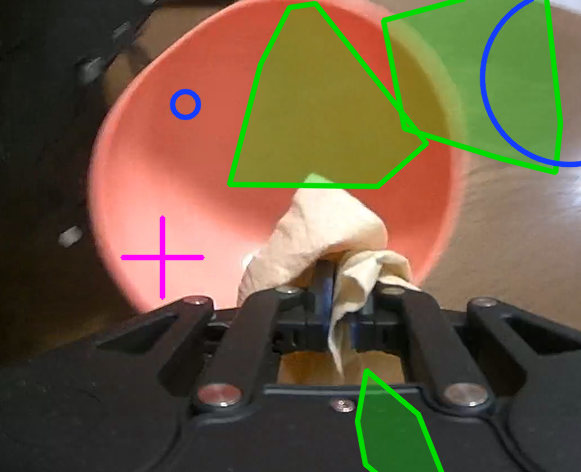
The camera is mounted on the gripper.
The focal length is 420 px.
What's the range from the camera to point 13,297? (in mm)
248mm

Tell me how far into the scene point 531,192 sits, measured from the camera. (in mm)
306mm

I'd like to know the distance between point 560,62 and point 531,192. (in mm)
201mm

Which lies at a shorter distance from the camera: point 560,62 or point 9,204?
Point 9,204

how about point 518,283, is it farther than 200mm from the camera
Yes

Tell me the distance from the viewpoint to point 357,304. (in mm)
107mm

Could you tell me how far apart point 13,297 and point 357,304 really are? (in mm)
258mm

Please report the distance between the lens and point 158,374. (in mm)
67mm

